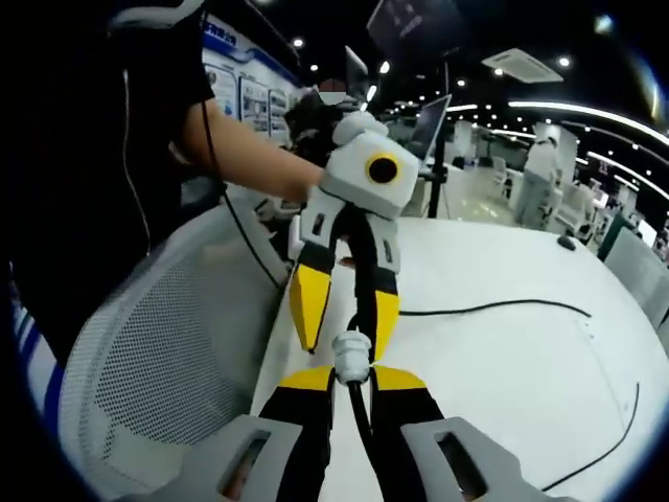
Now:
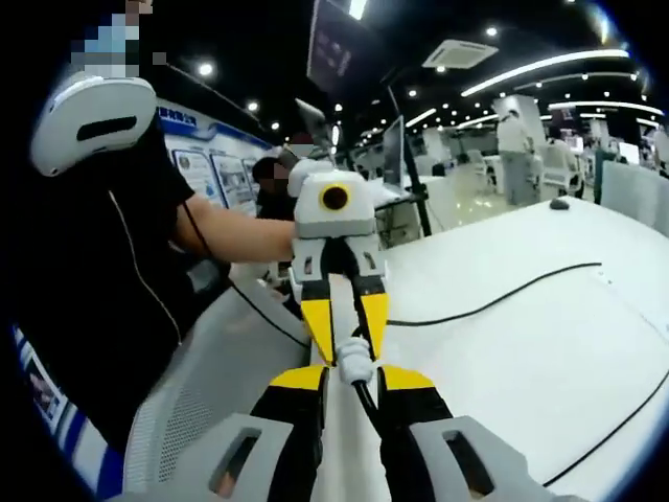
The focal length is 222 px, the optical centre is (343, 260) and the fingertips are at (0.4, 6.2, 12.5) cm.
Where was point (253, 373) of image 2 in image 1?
[220, 305]
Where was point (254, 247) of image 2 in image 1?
[266, 176]
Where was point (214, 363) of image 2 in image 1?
[181, 284]
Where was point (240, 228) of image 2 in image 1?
[258, 151]
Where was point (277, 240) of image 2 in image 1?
[294, 178]
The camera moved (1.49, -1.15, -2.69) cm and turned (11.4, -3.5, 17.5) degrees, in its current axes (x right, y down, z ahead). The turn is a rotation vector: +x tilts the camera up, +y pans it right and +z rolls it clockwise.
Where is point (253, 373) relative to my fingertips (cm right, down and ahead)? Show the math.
Match in image 1: (220, 305)
Lens distortion: too large to triangulate
Estimated depth ≈ 25.7 cm
Right of the camera ≈ -12.2 cm
Down from the camera ≈ 15.5 cm
Offset = (right, down, depth) − fingertips = (-12.2, 15.5, 25.7) − (0.4, 6.2, 12.5) = (-12.6, 9.3, 13.2) cm
Would closing now pinch that exact spot? no
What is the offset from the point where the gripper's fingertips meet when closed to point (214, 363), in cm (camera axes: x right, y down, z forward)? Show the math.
Match in image 1: (181, 284)
Lens distortion: too large to triangulate
Estimated depth ≈ 22.7 cm
Right of the camera ≈ -16.4 cm
Down from the camera ≈ 13.1 cm
Offset = (right, down, depth) − fingertips = (-16.4, 13.1, 22.7) − (0.4, 6.2, 12.5) = (-16.8, 6.9, 10.2) cm
Would closing now pinch that exact spot? no
